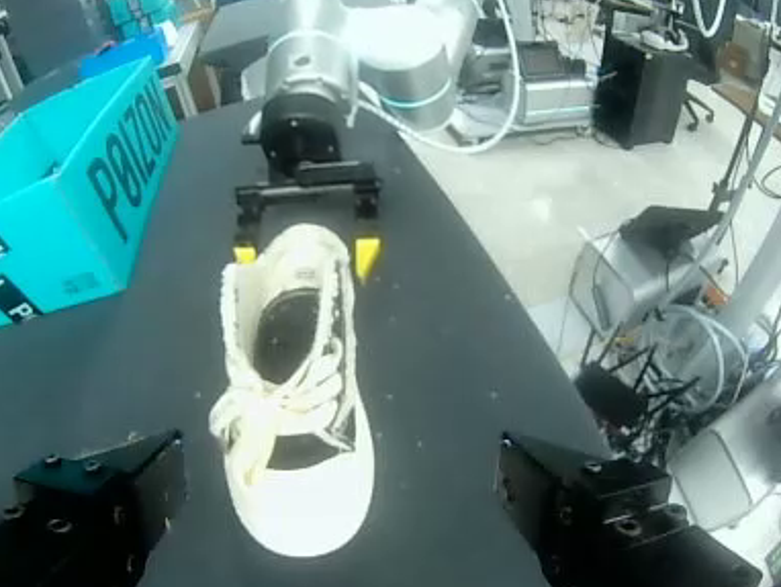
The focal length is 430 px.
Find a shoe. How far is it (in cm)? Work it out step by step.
Pixel: (289, 420)
Endpoints: (218, 401), (356, 384)
Size in pixels = sqrt((356 - 218)**2 + (401 - 384)**2) = 139 px
Real size ~ 8.3 cm
Distance = focal length * real size / size in pixels = 430 * 8.3 / 139 = 25.7 cm
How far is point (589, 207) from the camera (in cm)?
150.6
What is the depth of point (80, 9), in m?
1.24
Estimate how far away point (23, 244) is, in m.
0.35
